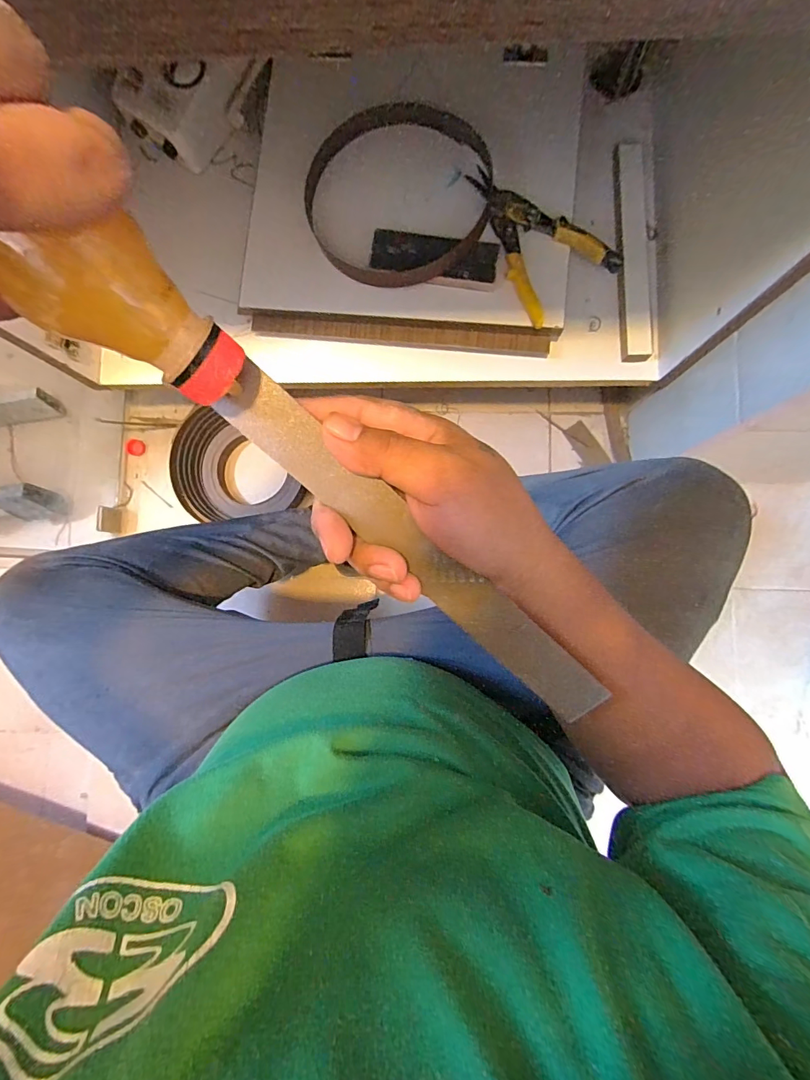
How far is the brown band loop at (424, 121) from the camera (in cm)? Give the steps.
Edges: (304, 194), (492, 194)
True span ≈ 25.3 cm
Span in the image = 492 − 304 = 188 px
Focal length ≈ 440 px
Distance = focal length × true span ÷ span in the image = 440 × 25.3 ÷ 188 = 59.2 cm
